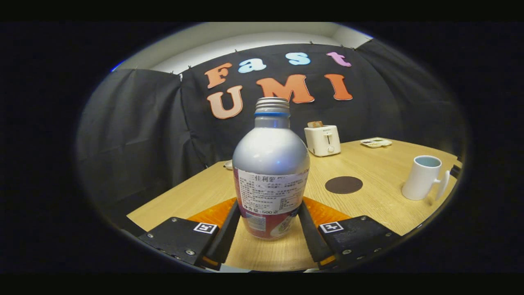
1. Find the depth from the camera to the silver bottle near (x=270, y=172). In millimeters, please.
I'd estimate 91 millimeters.
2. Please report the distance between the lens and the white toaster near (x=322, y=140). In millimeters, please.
Its depth is about 571 millimeters.
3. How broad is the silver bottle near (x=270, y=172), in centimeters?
About 6.1 centimeters across.
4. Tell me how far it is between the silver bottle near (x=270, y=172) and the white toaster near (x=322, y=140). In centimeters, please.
Estimated: 55.1 centimeters.
